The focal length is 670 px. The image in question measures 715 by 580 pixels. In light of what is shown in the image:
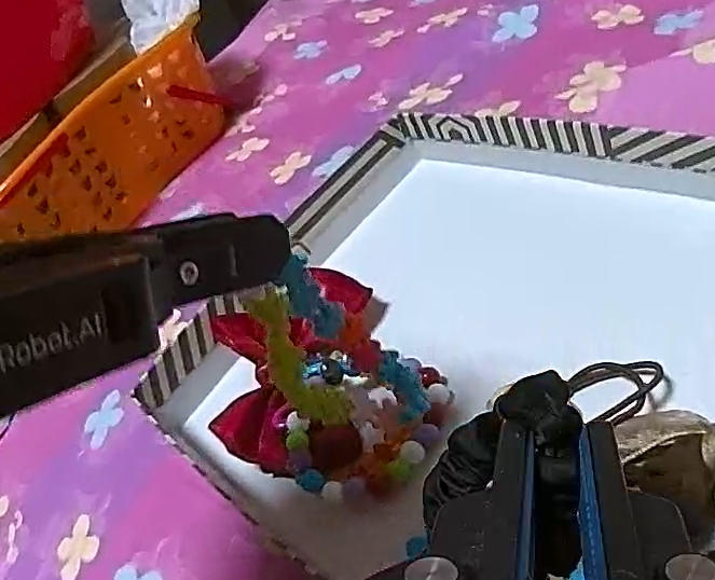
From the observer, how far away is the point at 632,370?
22.7 cm

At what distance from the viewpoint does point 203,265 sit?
16.0 cm

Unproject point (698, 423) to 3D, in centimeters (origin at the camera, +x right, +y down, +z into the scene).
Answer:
(9.9, 4.1, 17.5)

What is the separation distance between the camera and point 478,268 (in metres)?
0.32

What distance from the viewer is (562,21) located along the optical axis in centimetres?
47.9

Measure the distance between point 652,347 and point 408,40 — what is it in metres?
0.45

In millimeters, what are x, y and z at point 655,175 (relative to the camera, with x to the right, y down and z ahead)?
(135, -53, 280)

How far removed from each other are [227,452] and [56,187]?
330mm

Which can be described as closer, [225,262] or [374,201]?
[225,262]

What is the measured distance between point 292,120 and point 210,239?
436 millimetres

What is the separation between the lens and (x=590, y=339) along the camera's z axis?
0.829 feet

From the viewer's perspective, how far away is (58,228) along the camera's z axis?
0.53 metres

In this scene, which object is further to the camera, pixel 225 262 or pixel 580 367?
pixel 580 367

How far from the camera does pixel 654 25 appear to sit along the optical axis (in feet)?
1.37

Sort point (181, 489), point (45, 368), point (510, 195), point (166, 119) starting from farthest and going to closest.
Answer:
point (166, 119)
point (510, 195)
point (181, 489)
point (45, 368)

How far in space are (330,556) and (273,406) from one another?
0.07 meters

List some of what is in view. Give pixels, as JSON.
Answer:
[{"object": "black scrunchie", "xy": [539, 403]}]

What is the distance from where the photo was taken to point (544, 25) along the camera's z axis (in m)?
0.49
